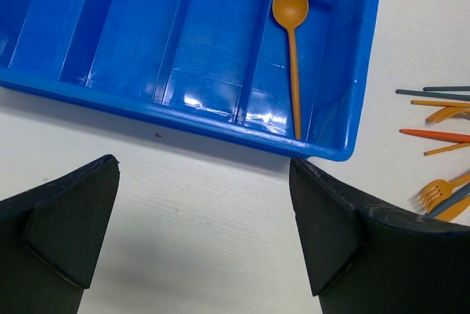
Approach-axis distance from fingertips to the slanted orange rod located at (444, 136), please. Use a full sentence.
The forward offset of the slanted orange rod located at (444, 136) from the gripper's fingertips along the gripper's pointing direction is 0.134 m.
Horizontal alignment with the slanted orange rod located at (444, 136) requires moving which way, left or right? Use a full sentence.
Measured against the claw, the slanted orange rod located at (444, 136) lies right.
Estimate the distance from the fingertips to the blue tray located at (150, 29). Use a full sentence.
The Euclidean distance from the gripper fingertips to the blue tray is 0.228 m.
Is the orange spoon located at (291, 7) at a distance of less than 0.3 m from the tips of the gripper fingers?
yes
